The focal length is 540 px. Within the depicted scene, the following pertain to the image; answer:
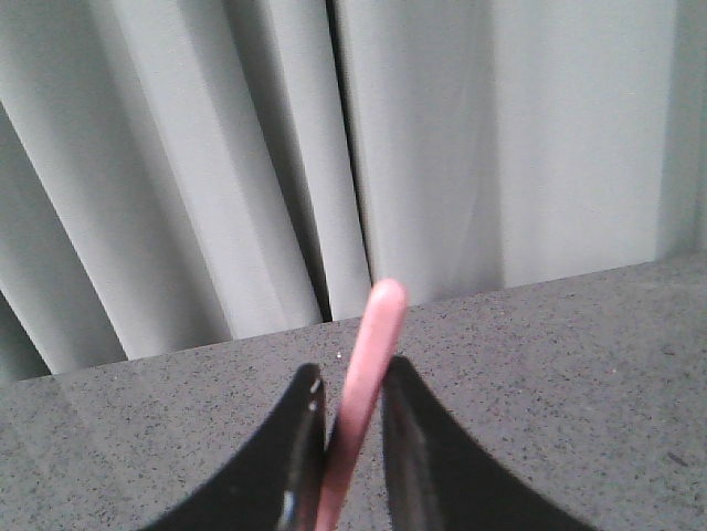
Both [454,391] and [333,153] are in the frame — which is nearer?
[454,391]

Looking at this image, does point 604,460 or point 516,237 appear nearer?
point 604,460

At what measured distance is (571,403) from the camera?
13.65 inches

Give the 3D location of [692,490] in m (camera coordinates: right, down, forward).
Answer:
(0.174, 0.121, 0.279)

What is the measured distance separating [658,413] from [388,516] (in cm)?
17.1

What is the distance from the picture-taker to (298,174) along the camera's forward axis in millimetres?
447

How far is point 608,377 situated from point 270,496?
0.346m

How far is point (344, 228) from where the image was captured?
44.8 cm

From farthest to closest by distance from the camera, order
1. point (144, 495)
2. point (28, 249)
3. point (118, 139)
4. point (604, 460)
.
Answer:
point (28, 249) → point (118, 139) → point (144, 495) → point (604, 460)

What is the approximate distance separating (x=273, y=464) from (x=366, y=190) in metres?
0.368

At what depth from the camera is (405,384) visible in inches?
3.87

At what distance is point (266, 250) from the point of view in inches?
17.93

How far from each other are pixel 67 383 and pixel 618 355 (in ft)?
1.509

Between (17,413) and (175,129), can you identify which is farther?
(17,413)

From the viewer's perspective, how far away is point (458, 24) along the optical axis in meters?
0.400

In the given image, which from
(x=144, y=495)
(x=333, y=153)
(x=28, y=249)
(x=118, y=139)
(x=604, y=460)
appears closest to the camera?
(x=604, y=460)

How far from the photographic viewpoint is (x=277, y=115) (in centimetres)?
43.8

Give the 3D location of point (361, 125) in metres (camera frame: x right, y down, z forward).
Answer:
(0.009, -0.094, 0.404)

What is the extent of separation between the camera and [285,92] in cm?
40.3

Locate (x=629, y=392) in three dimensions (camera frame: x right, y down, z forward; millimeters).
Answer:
(175, 87, 344)

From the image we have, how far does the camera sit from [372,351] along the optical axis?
100mm

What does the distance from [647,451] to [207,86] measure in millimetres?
361

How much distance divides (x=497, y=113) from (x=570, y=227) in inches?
4.67
